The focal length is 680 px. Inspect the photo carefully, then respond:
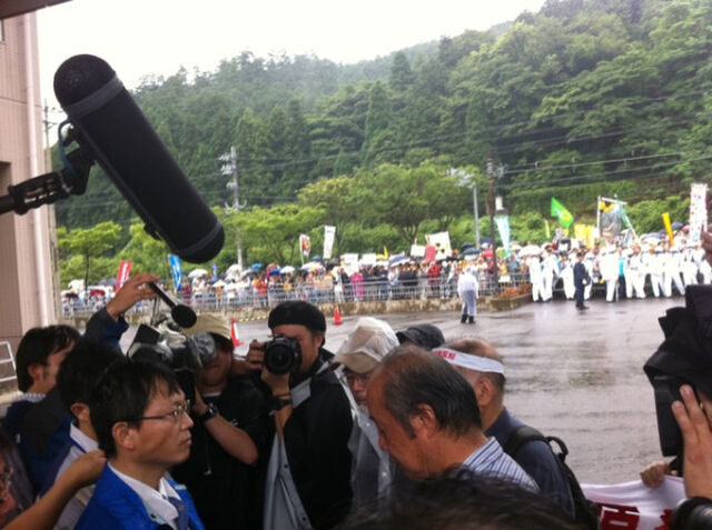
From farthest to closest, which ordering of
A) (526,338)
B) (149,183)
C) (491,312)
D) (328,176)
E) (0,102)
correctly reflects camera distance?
(328,176)
(491,312)
(526,338)
(0,102)
(149,183)

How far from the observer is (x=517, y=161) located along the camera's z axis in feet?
51.2

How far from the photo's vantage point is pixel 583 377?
7777 millimetres

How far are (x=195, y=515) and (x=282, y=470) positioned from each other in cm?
39

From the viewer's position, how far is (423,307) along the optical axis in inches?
587

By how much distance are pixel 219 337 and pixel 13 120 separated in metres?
3.85

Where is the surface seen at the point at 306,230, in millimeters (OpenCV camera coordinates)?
(-1318, -918, 18203)

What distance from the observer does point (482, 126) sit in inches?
516

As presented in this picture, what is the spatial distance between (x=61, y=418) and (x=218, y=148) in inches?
316

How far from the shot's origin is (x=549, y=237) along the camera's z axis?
23297mm

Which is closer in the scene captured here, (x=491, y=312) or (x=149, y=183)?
(x=149, y=183)

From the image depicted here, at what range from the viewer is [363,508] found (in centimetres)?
50

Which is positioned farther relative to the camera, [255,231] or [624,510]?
[255,231]

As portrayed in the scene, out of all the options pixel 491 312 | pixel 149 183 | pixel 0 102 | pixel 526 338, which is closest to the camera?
pixel 149 183

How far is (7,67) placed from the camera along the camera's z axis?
5.09 metres

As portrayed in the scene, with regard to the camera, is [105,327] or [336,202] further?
[336,202]

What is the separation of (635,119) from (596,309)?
13.7ft

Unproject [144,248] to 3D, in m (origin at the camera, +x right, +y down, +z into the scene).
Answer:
(-4.51, -0.35, 14.53)

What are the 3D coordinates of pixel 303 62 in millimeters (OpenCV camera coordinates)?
(-1050, -4024, 13586)

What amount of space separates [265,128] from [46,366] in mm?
8875

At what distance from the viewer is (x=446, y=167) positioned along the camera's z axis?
19109mm

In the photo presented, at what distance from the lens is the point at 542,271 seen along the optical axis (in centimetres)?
1675

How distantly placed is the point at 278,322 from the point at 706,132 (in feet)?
44.3
